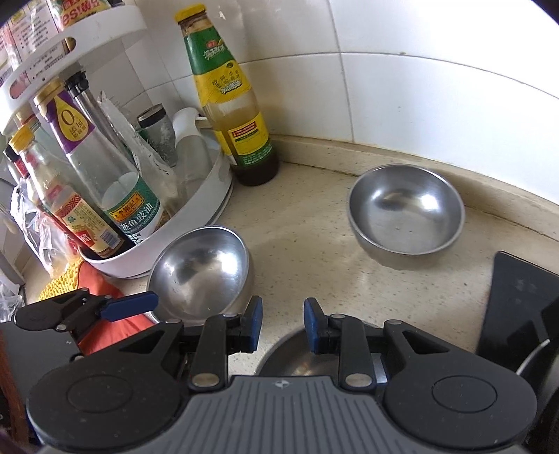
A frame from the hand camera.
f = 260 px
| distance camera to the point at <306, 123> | 34.2 centimeters. |
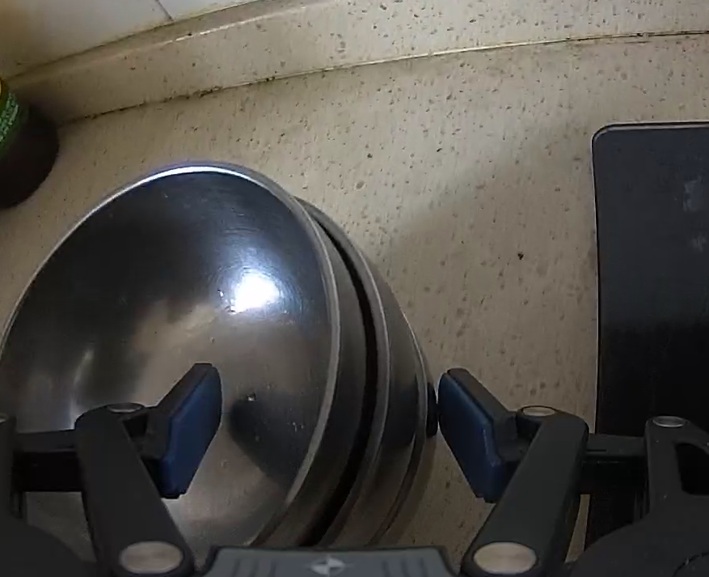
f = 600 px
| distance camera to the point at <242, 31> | 28.3 centimeters. |
